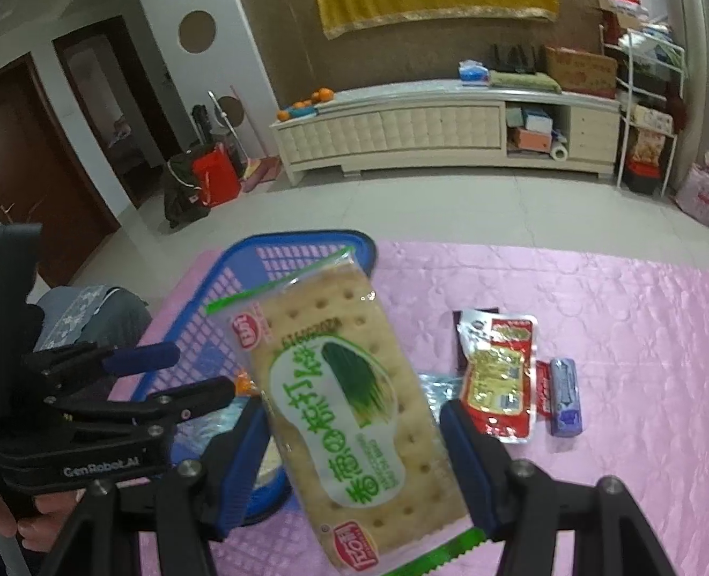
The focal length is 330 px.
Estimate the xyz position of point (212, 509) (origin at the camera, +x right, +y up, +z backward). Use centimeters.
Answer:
(-3.5, -5.2, -6.0)

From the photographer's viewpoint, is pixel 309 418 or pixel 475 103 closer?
pixel 309 418

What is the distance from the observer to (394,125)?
1329 mm

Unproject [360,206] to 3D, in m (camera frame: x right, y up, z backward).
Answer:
(0.024, 0.350, -1.377)

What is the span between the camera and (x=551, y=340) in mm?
306

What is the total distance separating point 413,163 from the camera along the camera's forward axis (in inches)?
56.99

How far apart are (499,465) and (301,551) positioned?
0.803 ft

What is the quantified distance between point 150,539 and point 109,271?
6.815ft

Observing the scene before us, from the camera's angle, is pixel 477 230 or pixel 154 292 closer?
pixel 477 230

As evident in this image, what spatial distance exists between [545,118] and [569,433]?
4.568 ft

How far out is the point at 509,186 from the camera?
1.25 metres

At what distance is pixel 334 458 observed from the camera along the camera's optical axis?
0.346 feet

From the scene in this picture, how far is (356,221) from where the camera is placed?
51.30 inches

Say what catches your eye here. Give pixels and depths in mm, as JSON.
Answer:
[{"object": "blue-grey bar", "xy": [566, 397], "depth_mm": 241}, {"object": "large green-edged cracker packet", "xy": [333, 340], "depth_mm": 127}, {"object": "basket", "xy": [301, 238], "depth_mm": 321}, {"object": "red sachet", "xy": [502, 383], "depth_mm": 270}, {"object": "pink cover", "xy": [622, 383], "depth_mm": 244}]

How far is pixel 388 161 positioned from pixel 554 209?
778 millimetres

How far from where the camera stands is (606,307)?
310mm

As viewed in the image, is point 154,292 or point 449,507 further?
point 154,292

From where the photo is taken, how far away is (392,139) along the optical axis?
4.538ft
